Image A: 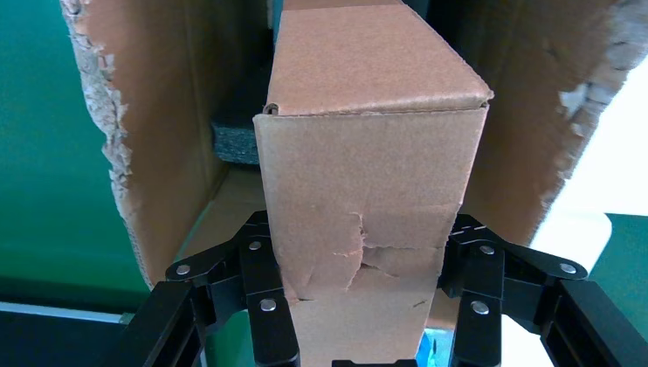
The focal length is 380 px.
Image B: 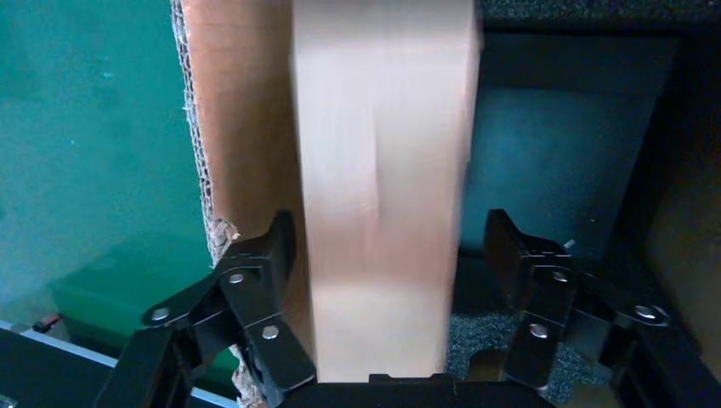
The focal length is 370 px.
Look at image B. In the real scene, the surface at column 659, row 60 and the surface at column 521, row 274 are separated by 25 centimeters, point to point.
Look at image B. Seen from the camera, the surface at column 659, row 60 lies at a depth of 26 centimeters.
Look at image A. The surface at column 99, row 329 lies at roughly 143 centimeters from the camera.
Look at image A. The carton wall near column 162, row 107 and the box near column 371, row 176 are 24 centimeters apart.
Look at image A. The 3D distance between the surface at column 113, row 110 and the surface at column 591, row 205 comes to 52 centimeters.
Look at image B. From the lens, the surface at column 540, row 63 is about 29 centimeters away.
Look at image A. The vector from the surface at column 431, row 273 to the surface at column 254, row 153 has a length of 30 centimeters.
